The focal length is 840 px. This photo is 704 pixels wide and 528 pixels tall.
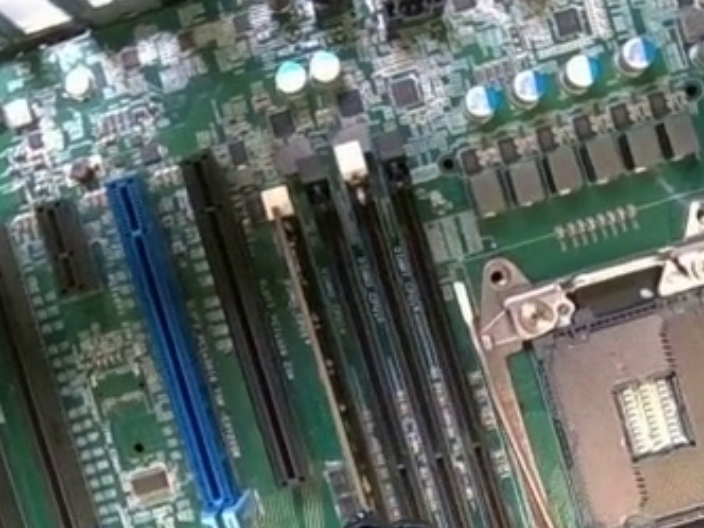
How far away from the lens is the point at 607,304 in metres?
0.222

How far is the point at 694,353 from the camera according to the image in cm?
22.1

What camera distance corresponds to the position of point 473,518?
0.724 feet

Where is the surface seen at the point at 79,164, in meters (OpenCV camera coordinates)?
(-0.073, -0.027, 0.222)

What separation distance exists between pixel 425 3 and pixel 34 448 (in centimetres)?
15.4

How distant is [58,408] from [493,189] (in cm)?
13.0

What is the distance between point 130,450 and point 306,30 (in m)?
0.123

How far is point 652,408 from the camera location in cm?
22.2

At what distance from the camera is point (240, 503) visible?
21.4 cm

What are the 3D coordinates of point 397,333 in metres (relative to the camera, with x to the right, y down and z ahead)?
(0.012, 0.018, 0.219)

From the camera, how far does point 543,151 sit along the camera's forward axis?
0.734 ft

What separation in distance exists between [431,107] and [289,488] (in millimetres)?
109

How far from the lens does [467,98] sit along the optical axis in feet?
0.709

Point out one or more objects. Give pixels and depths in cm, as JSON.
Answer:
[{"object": "bare processor socket", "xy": [658, 410], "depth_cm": 22.2}]

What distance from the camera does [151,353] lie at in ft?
0.739
